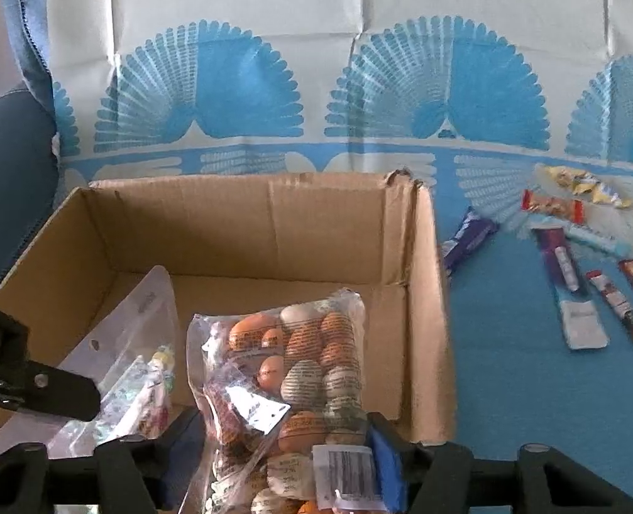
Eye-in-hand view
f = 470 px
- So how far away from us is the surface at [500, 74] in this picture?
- 50.7 centimeters
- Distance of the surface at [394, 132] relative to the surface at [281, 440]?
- 46.7 centimeters
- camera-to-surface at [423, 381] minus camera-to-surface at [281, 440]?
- 13.2 centimeters
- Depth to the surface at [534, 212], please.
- 48.2 centimeters
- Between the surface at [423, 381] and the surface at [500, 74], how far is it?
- 41.5 centimeters
